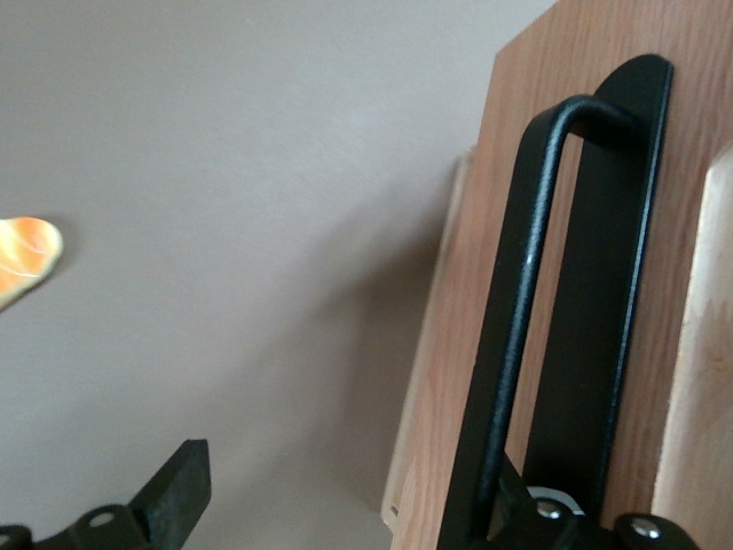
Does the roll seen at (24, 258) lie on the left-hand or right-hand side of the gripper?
It's left for the roll seen at (24, 258).
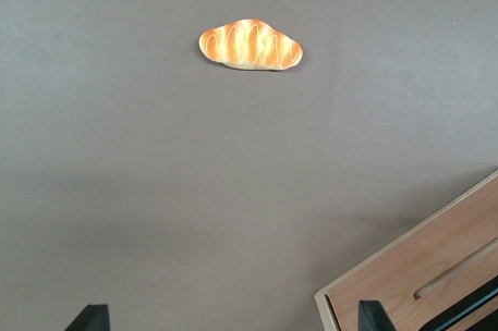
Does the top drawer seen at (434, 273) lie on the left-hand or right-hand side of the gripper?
It's right for the top drawer seen at (434, 273).
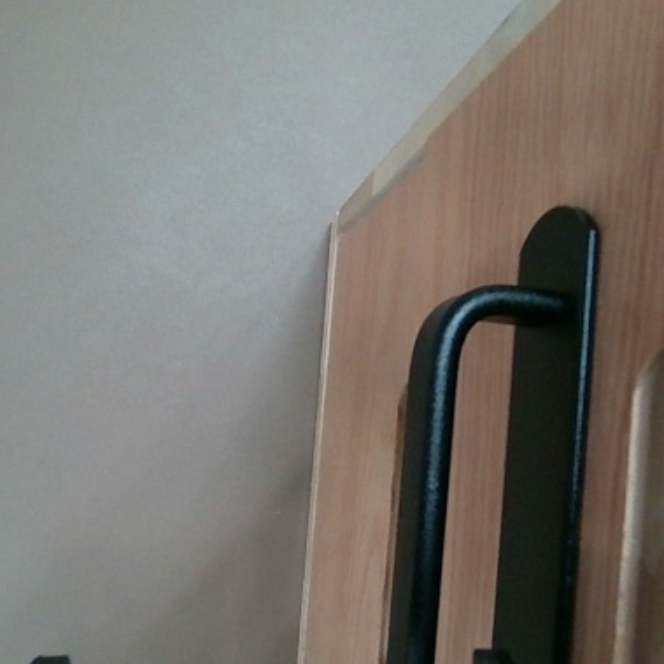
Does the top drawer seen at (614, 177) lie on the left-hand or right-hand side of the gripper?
It's right for the top drawer seen at (614, 177).
